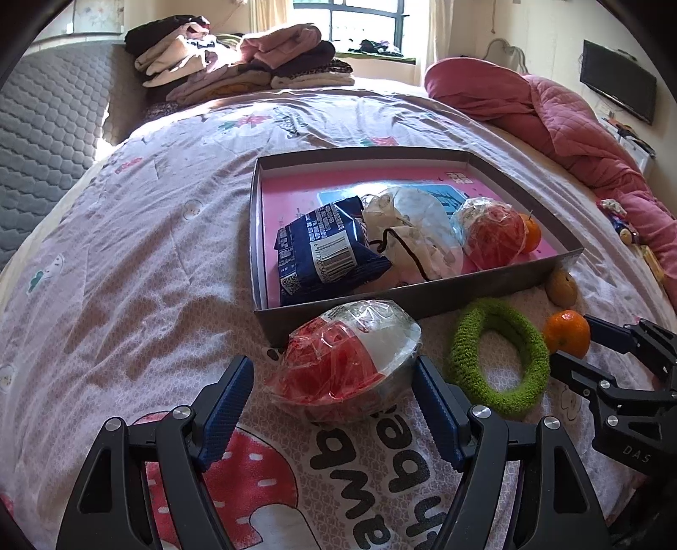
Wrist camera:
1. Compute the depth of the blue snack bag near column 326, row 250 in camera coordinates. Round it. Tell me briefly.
The camera is separated from the blue snack bag near column 326, row 250 by 14 centimetres.
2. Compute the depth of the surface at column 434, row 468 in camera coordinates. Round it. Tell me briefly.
The camera is separated from the surface at column 434, row 468 by 10 centimetres.
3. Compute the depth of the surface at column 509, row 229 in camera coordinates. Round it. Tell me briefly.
The camera is separated from the surface at column 509, row 229 by 15 centimetres.
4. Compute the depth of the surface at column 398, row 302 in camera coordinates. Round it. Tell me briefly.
The camera is separated from the surface at column 398, row 302 by 14 centimetres.
